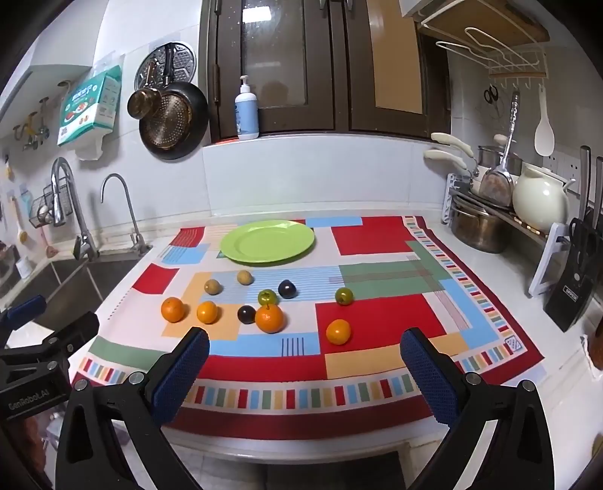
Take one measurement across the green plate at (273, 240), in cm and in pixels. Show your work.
Real size ≈ 21.5 cm
Edges: (221, 248), (314, 235)
Size in the image = sqrt((314 - 221)^2 + (248 - 235)^2) = 94 px
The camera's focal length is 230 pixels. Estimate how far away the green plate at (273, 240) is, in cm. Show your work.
Depth = focal length * real size / size in the image = 230 * 21.5 / 94 = 52.6 cm
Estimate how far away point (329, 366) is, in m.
0.256
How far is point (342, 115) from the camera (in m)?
0.561
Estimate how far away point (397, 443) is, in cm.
16.0
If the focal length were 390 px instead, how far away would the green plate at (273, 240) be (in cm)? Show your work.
Depth = focal length * real size / size in the image = 390 * 21.5 / 94 = 89.2 cm
